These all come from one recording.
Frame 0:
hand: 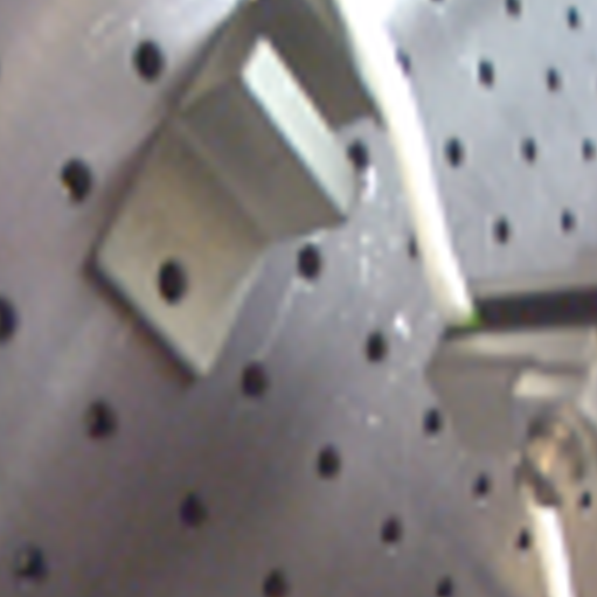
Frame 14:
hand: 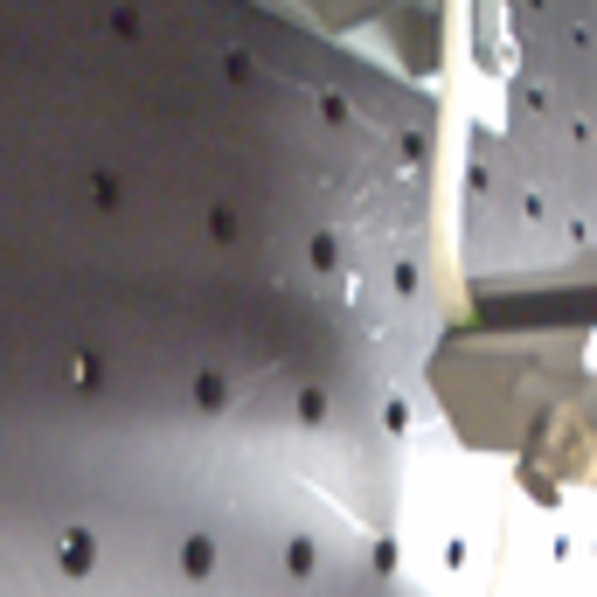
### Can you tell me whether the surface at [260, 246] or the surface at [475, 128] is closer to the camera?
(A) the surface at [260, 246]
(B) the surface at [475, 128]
A

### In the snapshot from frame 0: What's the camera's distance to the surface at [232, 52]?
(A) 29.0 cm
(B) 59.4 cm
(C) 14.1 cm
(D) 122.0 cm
C

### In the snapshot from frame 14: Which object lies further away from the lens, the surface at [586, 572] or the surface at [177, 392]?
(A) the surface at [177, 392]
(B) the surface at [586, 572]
B

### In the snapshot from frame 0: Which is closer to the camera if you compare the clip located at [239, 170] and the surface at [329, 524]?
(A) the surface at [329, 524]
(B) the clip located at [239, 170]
B

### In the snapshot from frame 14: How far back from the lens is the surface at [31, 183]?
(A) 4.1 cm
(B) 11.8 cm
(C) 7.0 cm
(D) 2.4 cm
B

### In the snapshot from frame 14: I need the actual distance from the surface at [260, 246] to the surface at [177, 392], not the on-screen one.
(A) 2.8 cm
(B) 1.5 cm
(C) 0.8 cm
A

